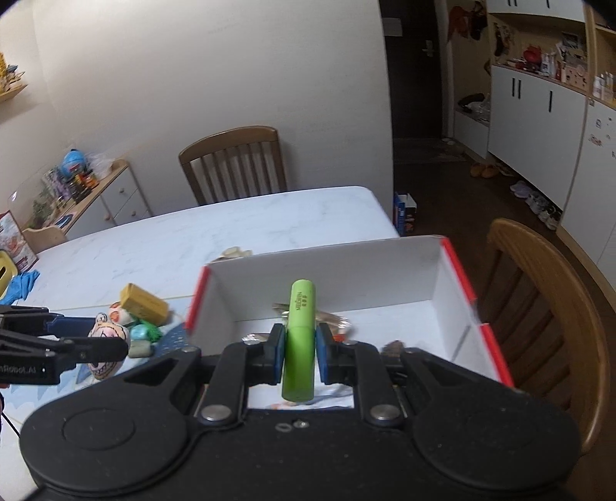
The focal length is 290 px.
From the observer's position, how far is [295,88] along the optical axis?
1060mm

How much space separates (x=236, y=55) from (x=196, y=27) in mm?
232

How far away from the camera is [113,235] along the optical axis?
67.4 cm

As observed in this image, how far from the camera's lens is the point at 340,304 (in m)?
0.368

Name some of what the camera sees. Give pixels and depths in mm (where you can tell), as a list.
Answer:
- plush (106, 332)
- open box (327, 270): 331 mm
- green cylindrical battery (299, 339): 135 mm

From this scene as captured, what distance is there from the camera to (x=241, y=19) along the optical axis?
2.741ft

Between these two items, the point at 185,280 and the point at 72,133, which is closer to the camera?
the point at 185,280

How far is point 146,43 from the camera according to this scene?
2.725ft

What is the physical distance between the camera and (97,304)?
475 millimetres

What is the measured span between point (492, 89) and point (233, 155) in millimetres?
2081

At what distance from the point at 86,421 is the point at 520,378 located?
123.8 centimetres

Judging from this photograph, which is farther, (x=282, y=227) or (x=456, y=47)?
(x=456, y=47)

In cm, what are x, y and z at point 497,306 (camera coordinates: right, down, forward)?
(41.2, 9.0, 50.0)

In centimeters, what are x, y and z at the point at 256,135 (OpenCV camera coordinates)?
(-19.6, -53.6, 110.6)

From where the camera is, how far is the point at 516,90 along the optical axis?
1.345m

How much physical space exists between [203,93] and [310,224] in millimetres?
942

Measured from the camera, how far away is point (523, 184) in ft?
5.636

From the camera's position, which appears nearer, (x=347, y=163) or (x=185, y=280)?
(x=185, y=280)
